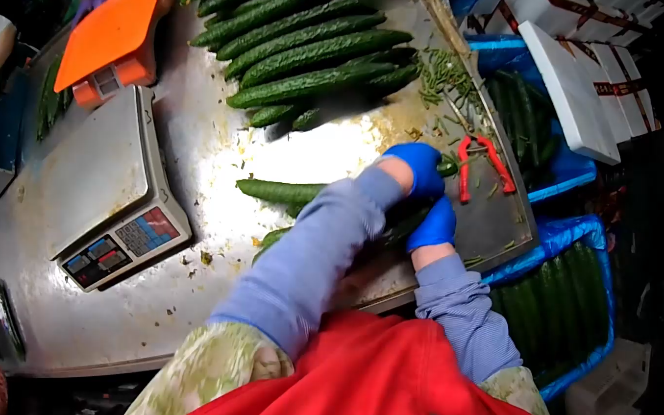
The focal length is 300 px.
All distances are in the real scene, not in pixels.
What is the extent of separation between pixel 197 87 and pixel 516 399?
712 millimetres

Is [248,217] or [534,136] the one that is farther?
[534,136]

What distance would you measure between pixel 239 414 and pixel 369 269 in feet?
1.25

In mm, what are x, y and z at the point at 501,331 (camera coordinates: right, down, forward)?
(205, 149, 300)

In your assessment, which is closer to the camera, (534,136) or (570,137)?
(570,137)

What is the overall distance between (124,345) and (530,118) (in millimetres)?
1119

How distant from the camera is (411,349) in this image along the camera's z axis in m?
0.25

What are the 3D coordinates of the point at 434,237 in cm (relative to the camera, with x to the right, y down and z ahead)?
(13.1, 3.8, 37.0)

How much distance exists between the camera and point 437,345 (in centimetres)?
26.0

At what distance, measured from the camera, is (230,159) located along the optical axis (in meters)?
0.52

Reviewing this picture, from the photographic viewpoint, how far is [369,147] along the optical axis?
19.80 inches

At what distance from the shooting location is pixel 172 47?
21.48 inches

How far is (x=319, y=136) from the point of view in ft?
1.69

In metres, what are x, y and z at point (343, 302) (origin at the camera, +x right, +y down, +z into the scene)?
(0.019, 0.157, 0.480)

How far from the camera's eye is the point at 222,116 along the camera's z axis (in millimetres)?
525

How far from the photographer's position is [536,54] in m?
0.57

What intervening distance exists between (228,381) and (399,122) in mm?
473

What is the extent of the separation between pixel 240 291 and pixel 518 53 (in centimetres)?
91.4

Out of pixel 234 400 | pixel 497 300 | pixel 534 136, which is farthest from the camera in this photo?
pixel 534 136

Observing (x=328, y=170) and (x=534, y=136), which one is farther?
(x=534, y=136)

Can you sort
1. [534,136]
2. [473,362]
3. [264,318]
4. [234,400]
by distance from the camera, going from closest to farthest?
[234,400] < [264,318] < [473,362] < [534,136]

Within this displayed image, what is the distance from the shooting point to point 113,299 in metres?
0.50

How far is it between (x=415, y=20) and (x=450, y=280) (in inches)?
20.79
